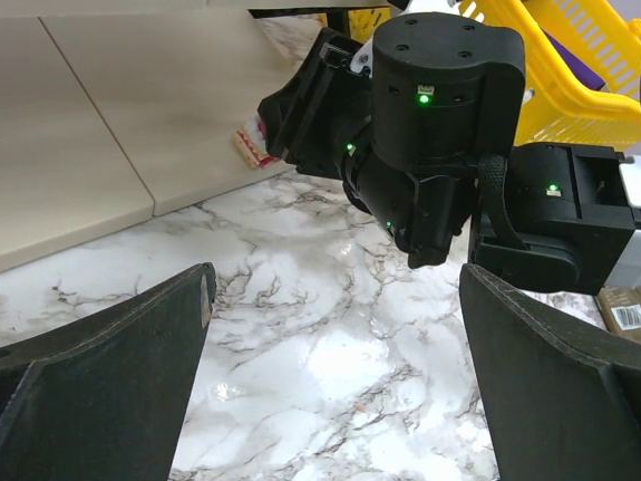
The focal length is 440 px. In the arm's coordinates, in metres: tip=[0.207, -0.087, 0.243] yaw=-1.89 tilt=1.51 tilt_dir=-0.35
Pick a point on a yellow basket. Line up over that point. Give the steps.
Yellow basket: at (565, 111)
Where the gripper would land: (198, 412)
Gap right in the picture ≈ 0.203 m
Gap up in the picture ≈ 0.203 m
Picture right, in the arm's axes = (cos(yaw), sin(yaw)) = (cos(-1.89), sin(-1.89)) = (-0.314, -0.949)
Picture up, in the arm's axes = (-sin(yaw), cos(yaw)) = (0.949, -0.314)
Move = gap right * picture right + gap up * picture up = 0.203 * (-0.314, -0.949) + 0.203 * (0.949, -0.314) = (0.129, -0.256) m
Target = tip + move = (0.207, -0.087) + (0.129, -0.256) = (0.336, -0.343) m
Length of the move = sqrt(0.129^2 + (-0.256)^2) = 0.287 m
Already lined up (within 0.02 m)? 0.287 >= 0.02, so no
